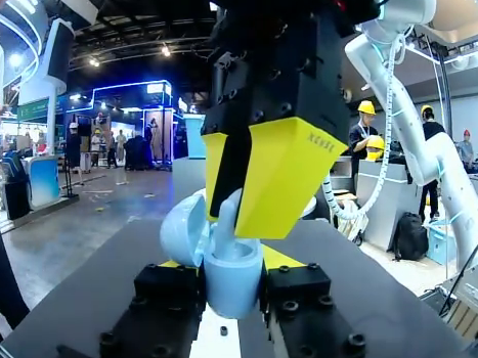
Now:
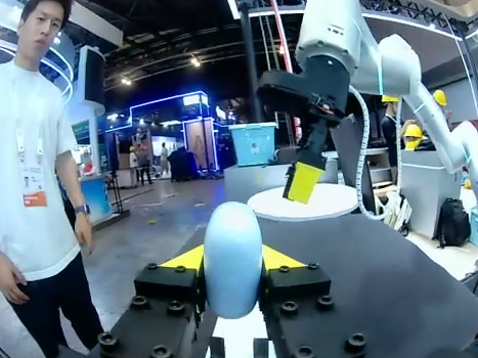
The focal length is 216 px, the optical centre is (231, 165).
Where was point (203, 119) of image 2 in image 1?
[164, 109]
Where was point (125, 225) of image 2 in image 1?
[73, 211]
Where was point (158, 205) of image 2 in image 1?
[108, 192]
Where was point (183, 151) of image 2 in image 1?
[140, 140]
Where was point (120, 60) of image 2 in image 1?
[92, 40]
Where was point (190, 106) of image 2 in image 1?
[153, 95]
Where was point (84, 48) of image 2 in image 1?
[56, 21]
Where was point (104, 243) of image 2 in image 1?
[51, 229]
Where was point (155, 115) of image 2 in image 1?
[117, 100]
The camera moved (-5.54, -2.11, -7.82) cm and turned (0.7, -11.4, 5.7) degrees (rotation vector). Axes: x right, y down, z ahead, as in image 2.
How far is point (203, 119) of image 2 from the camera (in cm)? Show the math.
In image 1: (164, 109)
Lens distortion: too large to triangulate
Depth ≈ 605.0 cm
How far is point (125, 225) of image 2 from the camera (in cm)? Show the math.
In image 1: (73, 211)
Lens distortion: too large to triangulate
Depth ≈ 294.0 cm
